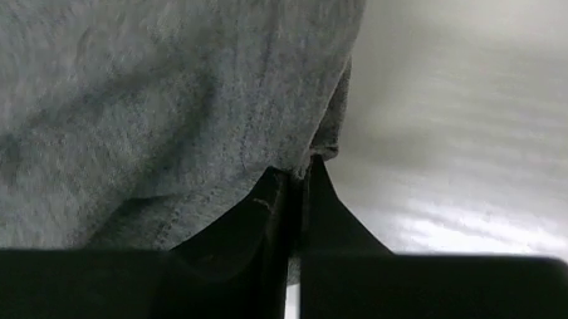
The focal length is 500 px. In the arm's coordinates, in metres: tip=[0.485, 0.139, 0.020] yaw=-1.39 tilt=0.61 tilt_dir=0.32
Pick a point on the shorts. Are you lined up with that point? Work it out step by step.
Shorts: pixel (146, 18)
Going straight down, the gripper lands at: (299, 165)
Offset right in the picture ≈ -0.039 m
Offset up in the picture ≈ 0.045 m
Picture right, in the arm's axes = (cos(yaw), sin(yaw)) = (cos(-1.39), sin(-1.39)) = (0.180, -0.984)
Picture up, in the arm's axes = (-sin(yaw), cos(yaw)) = (0.984, 0.180)
Move = offset right * picture right + offset up * picture up = -0.039 * (0.180, -0.984) + 0.045 * (0.984, 0.180) = (0.037, 0.046) m
Target = tip + move = (0.485, 0.139) + (0.037, 0.046) = (0.522, 0.185) m
Length of the move = sqrt(0.037^2 + 0.046^2) = 0.059 m
Lined up (within 0.02 m)? 0.059 >= 0.02, so no
